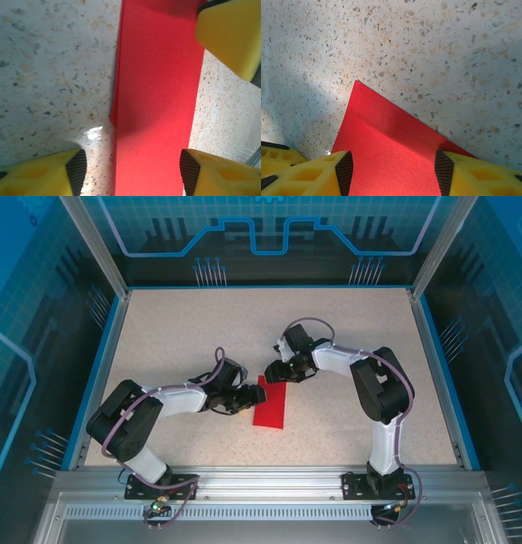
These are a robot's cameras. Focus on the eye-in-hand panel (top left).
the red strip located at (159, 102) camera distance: 12.0 centimeters
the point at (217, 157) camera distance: 7.6 centimeters
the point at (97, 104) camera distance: 9.1 centimeters
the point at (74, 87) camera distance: 8.0 centimeters
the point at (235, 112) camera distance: 25.3 centimeters
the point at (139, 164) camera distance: 12.4 centimeters
